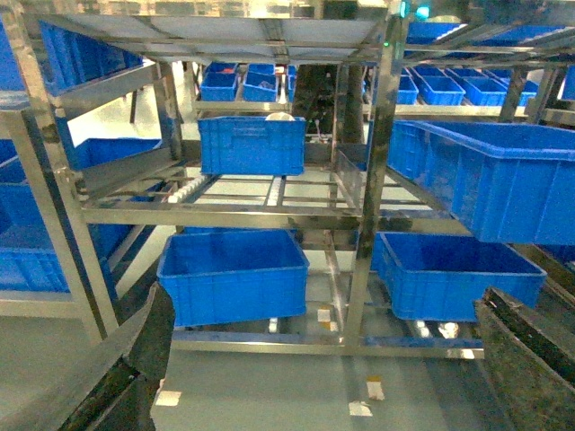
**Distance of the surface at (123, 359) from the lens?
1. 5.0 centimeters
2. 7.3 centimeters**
2

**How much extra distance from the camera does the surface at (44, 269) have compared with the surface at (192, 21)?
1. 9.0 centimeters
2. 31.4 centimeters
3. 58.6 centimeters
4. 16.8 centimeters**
2

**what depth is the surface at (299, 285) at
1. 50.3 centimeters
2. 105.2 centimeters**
2

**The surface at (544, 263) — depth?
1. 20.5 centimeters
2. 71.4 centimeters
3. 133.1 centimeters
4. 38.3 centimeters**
3

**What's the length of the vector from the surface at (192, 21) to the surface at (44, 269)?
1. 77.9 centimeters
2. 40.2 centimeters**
1

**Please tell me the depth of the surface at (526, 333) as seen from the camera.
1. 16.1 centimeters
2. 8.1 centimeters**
2

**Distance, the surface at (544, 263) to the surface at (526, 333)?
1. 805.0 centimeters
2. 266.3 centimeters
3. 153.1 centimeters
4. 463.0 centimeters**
3

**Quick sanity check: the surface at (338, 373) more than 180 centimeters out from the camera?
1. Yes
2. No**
2

